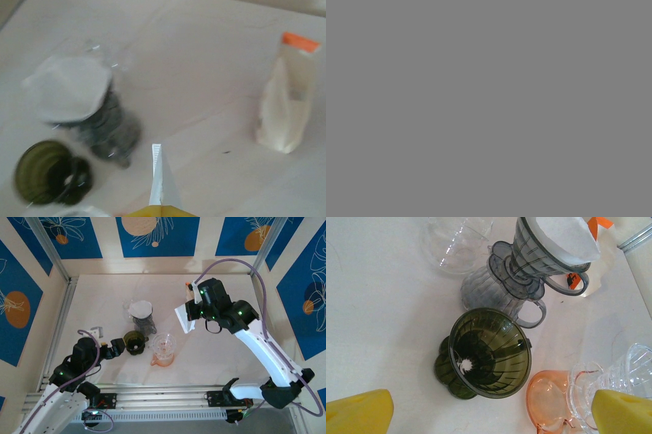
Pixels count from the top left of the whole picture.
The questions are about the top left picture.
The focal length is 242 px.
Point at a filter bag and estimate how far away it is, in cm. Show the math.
Pixel: (286, 94)
Endpoints: (271, 148), (308, 39)
Size in pixels = √((308 - 271)² + (148 - 39)²) = 115 px
Physical size ≈ 17.6 cm
Depth = focal length · physical size / size in pixels = 242 · 17.6 / 115 = 37.0 cm
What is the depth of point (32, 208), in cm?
44.3
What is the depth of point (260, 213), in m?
0.38
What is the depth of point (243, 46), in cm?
49.9
